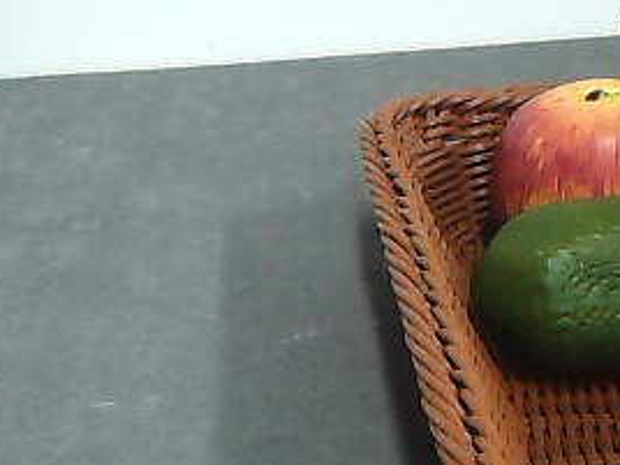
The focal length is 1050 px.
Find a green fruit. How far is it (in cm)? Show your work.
Location: (607, 283)
Edge pixels: (596, 200), (611, 373)
Size in pixels = sqrt((611 - 596)**2 + (373 - 200)**2) = 174 px
Real size ~ 5.5 cm
Distance from the camera = focal length * real size / size in pixels = 1050 * 5.5 / 174 = 33.2 cm
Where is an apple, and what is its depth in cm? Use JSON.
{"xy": [598, 137], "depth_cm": 36.3}
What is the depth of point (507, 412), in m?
0.326
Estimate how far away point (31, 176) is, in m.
0.563
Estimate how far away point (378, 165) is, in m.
0.382
